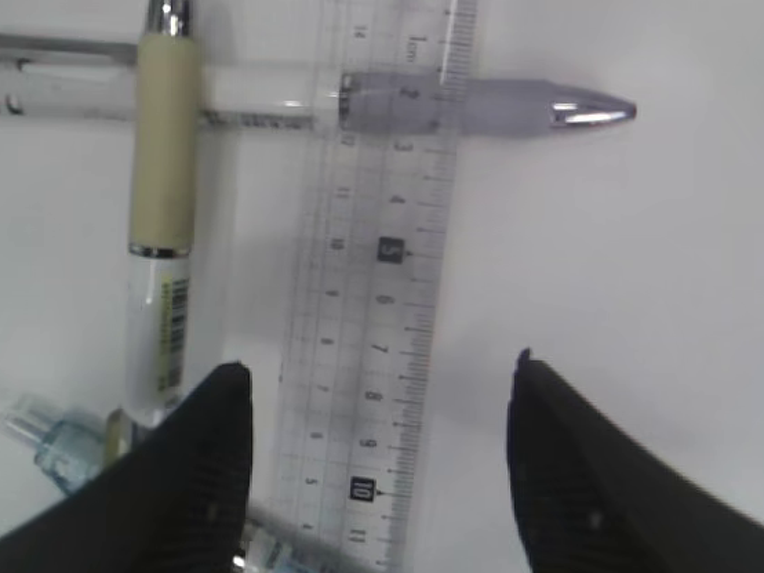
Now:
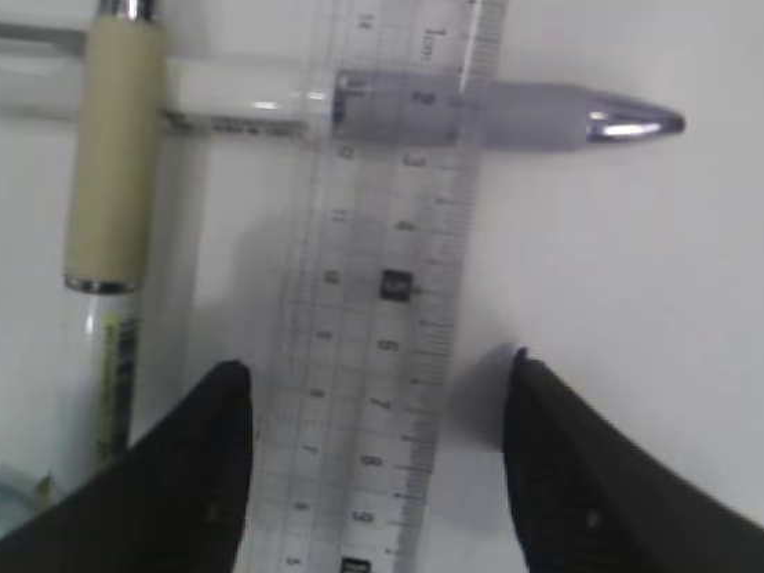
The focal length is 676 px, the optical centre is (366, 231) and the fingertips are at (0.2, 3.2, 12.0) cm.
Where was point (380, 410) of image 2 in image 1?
[379, 353]
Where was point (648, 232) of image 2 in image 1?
[609, 205]
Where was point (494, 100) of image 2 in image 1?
[469, 94]
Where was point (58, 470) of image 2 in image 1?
[126, 403]
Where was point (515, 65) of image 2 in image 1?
[488, 63]
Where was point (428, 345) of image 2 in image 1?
[418, 299]
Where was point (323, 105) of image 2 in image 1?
[330, 102]
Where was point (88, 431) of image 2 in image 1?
[150, 370]
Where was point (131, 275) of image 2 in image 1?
[181, 243]
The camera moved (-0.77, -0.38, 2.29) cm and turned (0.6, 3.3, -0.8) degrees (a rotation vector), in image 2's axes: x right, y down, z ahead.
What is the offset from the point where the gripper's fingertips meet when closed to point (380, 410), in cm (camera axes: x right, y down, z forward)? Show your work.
Same point in image 1: (379, 353)
Lens distortion: small
With the camera's turn undone = (379, 353) rotated by (-0.6, -3.3, 0.8) degrees = (338, 360)
Shift in y = 360 - 410 = -50 px
Pixels from centre = 360 - 231 = 129 px
Depth = (focal length · move down - pixels from centre · move ahead) / shift = (676 · (-0.38) - 129 · 2.29) / (-50) = (-256.88 - 295.41) / (-50) = -552.29 / (-50) = 11.0 cm
Right of the camera = (x - centre x) · depth / focal length = (380 - 366) · 11.0 / 676 = 0.2 cm
Down from the camera = (y - centre y) · depth / focal length = (410 - 231) · 11.0 / 676 = 2.9 cm
Offset = (right, down, depth) - fingertips = (0.2, 2.9, 11.0) - (0.2, 3.2, 12.0) = (0.0, -0.3, -1.0) cm
Would the fingertips close on that exact spot? yes
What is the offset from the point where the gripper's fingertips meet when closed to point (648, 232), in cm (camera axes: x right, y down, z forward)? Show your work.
Same point in image 1: (609, 205)
Lens distortion: small
With the camera's turn undone = (609, 205) rotated by (-0.6, -3.3, 0.8) degrees = (566, 216)
Shift in x = 566 - 648 = -82 px
Pixels from centre = 566 - 366 = 200 px
Depth = (focal length · move right - pixels from centre · move ahead) / shift = (676 · (-0.77) - 200 · 2.29) / (-82) = (-520.52 - 458) / (-82) = -978.52 / (-82) = 11.9 cm
Right of the camera = (x - centre x) · depth / focal length = (648 - 366) · 11.9 / 676 = 5.0 cm
Down from the camera = (y - centre y) · depth / focal length = (232 - 231) · 11.9 / 676 = 0.0 cm
Offset = (right, down, depth) - fingertips = (5.0, 0.0, 11.9) - (0.2, 3.2, 12.0) = (4.8, -3.2, -0.1) cm
Would the fingertips close on that exact spot? no
